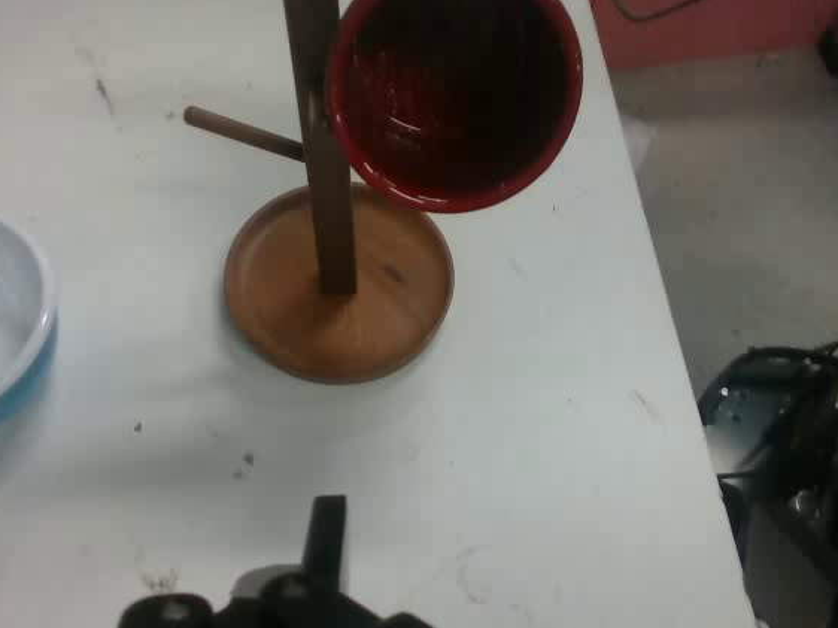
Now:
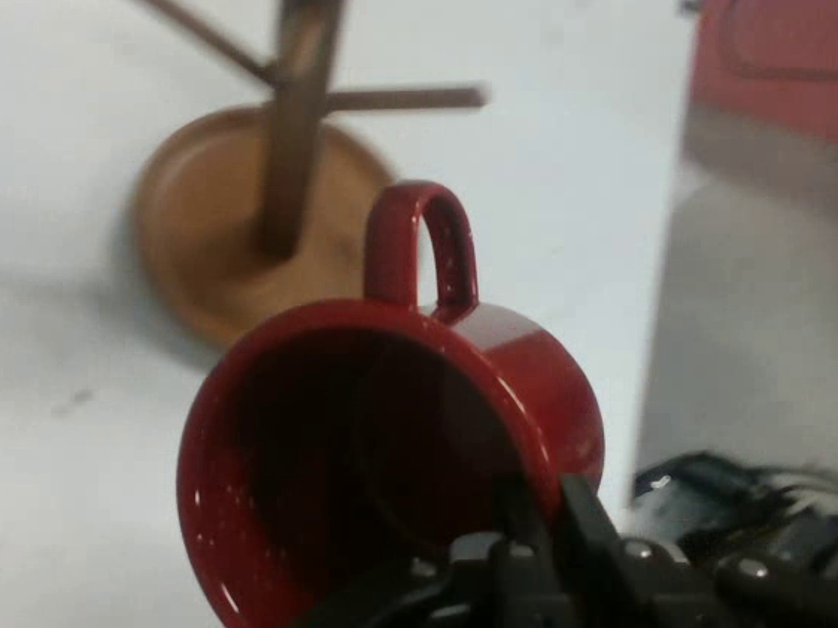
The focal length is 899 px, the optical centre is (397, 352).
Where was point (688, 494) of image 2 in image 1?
[751, 395]
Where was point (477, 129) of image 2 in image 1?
hidden
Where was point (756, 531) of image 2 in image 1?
[822, 394]
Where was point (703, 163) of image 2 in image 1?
[643, 120]
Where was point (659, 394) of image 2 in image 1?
[693, 324]
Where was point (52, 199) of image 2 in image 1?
[161, 322]
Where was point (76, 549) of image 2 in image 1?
[288, 565]
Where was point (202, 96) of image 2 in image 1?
[237, 205]
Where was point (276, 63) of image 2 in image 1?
[308, 139]
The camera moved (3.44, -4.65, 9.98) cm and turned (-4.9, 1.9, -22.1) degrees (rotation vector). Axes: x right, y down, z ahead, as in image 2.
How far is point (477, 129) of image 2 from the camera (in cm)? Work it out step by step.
In image 1: hidden, so can't triangulate
Depth ≈ 52.6 cm
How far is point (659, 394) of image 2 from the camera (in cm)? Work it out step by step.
In image 1: (693, 324)
Lens distortion: small
Without the rotation = (693, 324) rotated by (4.9, -1.9, 22.1) degrees = (665, 356)
Disparity in y = 356 − 394 = -38 px
Pixels from centre = 356 − 352 = 4 px
Depth = (focal length × move down − pixels from centre × move ahead) / disparity = (899 × (-4.65) − 4 × 9.98) / (-38) = (-4180.35 − 39.92) / (-38) = -4220.27 / (-38) = 111.1 cm
